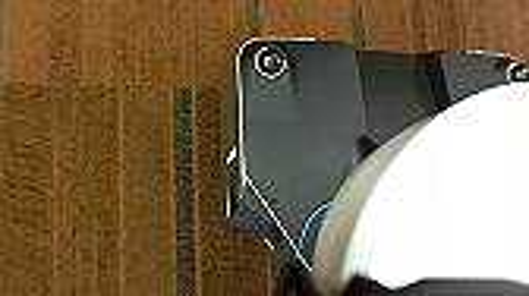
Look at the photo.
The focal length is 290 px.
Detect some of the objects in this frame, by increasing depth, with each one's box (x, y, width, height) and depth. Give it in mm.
- white round object: [315, 82, 214, 214], 130 mm
- dark gray plastic device: [220, 38, 303, 227], 481 mm

